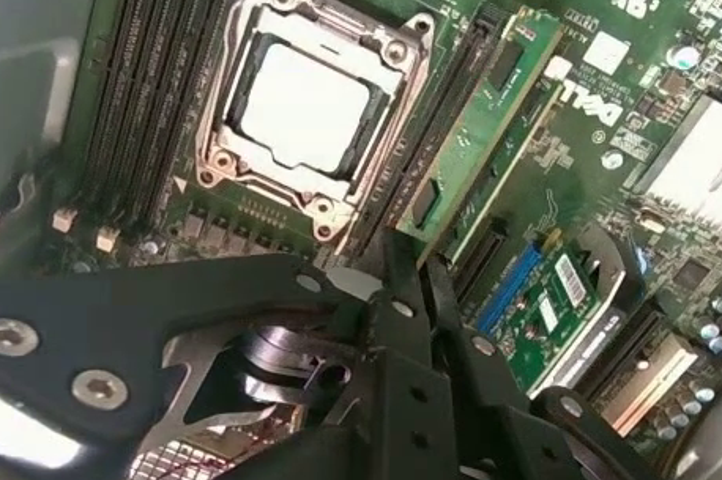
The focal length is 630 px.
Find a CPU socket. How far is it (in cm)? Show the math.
Location: (317, 85)
Edge pixels: (259, 192), (346, 7)
Size in the image = √((346 − 259)² + (192 − 7)²) = 204 px
Actual size ≈ 8.2 cm
Depth = focal length × actual size ÷ size in the image = 630 × 8.2 ÷ 204 = 25.3 cm
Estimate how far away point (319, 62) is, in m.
0.24
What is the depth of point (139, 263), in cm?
29.7
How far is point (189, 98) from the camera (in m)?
0.25
